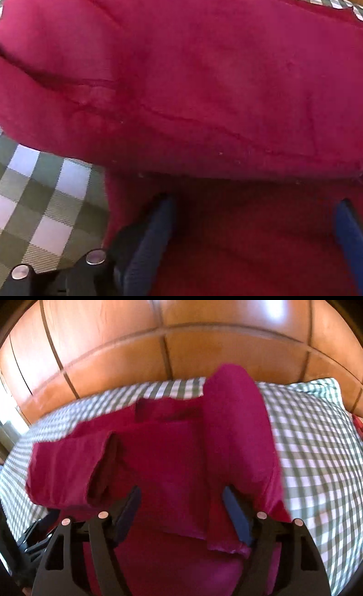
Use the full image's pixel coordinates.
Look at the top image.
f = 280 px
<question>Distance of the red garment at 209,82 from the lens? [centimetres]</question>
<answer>10.7 cm</answer>
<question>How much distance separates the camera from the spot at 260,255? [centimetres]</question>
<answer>10.5 cm</answer>
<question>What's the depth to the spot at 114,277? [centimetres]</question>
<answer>7.5 cm</answer>
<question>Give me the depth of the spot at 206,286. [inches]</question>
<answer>3.9 in</answer>
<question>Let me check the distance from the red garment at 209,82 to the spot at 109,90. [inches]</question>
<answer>1.5 in</answer>
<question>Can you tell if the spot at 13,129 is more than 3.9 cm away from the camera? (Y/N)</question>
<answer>Y</answer>
